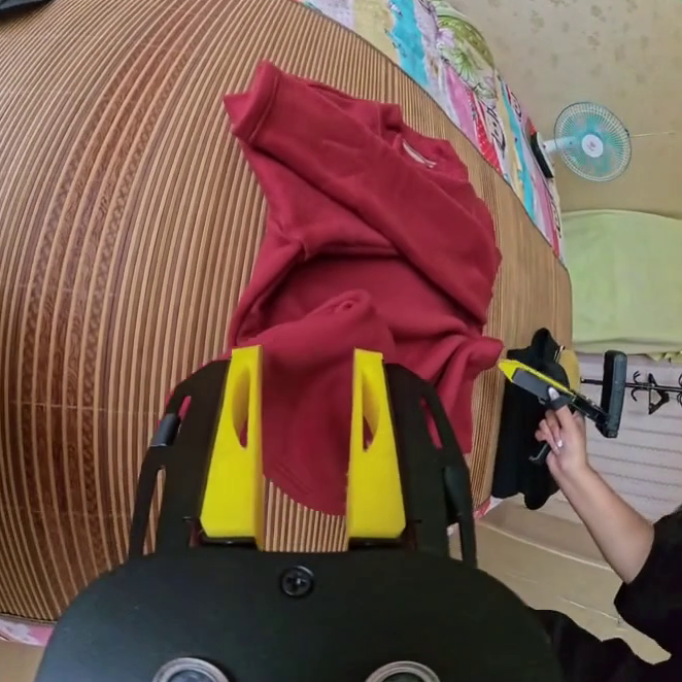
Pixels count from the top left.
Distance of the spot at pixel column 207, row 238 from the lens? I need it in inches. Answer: Close to 9.3 in.
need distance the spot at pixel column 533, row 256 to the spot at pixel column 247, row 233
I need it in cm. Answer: Close to 90.2 cm.
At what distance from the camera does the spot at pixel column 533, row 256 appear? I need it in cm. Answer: 80.4 cm.
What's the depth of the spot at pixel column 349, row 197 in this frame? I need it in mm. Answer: About 302 mm from the camera.
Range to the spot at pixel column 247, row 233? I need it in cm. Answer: 26.6 cm.
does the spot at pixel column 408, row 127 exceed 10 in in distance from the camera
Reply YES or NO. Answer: YES.
